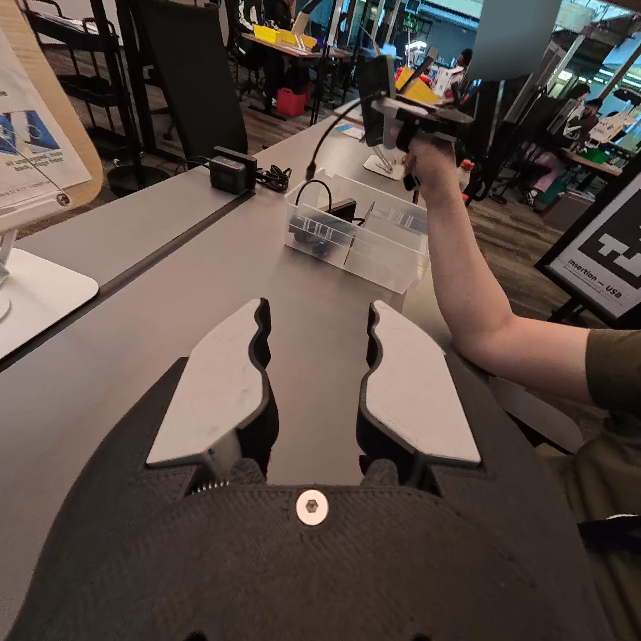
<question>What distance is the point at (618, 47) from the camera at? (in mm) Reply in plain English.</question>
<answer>From the lens, the point at (618, 47) is about 4242 millimeters away.</answer>
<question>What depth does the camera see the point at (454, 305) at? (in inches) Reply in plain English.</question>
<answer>In this image, the depth of the point at (454, 305) is roughly 17.3 inches.</answer>
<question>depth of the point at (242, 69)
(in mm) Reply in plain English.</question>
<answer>From where the picture was taken, the point at (242, 69) is about 4330 millimeters away.</answer>
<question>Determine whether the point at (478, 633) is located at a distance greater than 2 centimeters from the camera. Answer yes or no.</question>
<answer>Yes.</answer>
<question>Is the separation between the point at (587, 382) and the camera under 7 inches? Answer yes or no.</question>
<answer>No.</answer>
